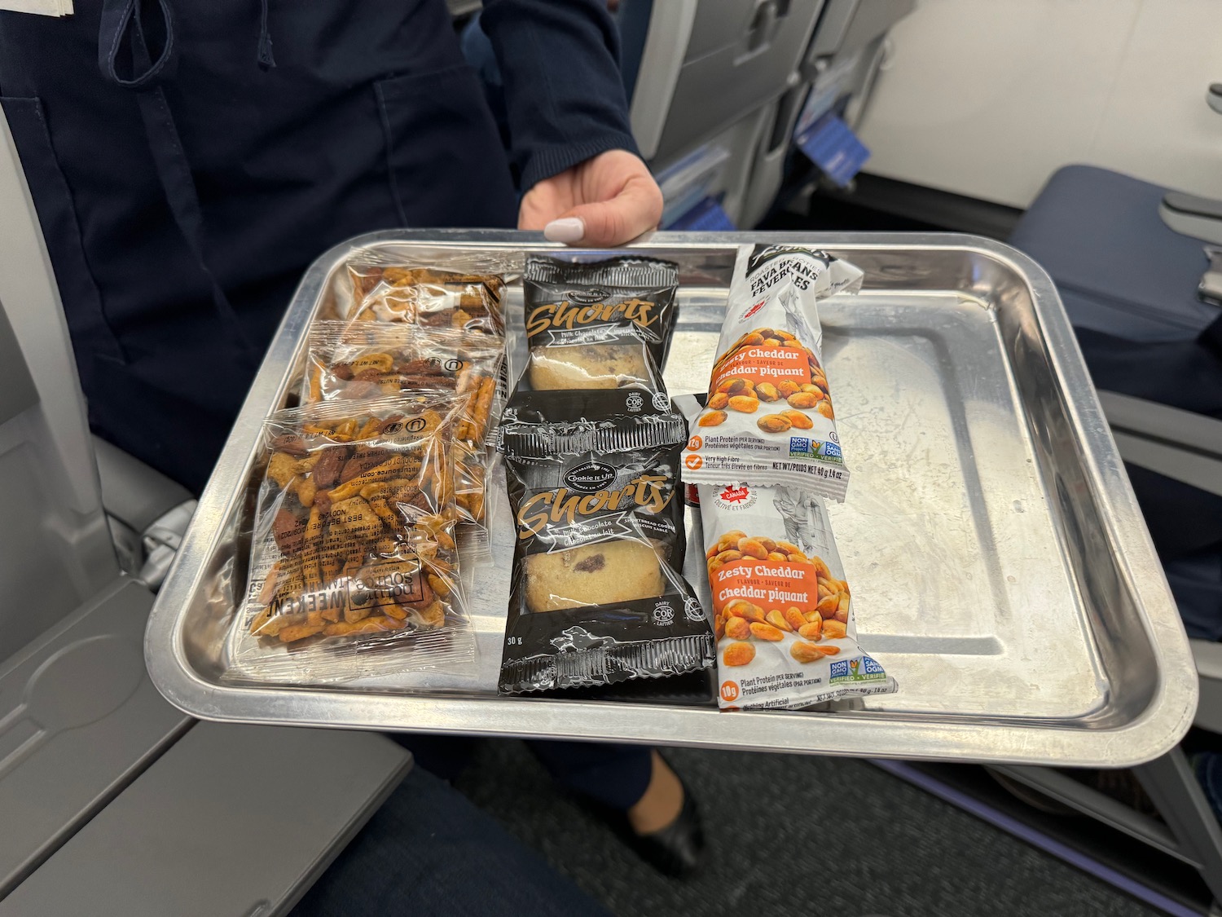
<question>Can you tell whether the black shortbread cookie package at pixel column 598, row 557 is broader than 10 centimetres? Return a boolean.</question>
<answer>false</answer>
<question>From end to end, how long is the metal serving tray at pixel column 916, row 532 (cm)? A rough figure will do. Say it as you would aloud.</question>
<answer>forty-four centimetres</answer>
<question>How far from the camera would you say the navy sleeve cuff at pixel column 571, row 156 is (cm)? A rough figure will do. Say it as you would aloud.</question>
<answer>fifty-two centimetres</answer>
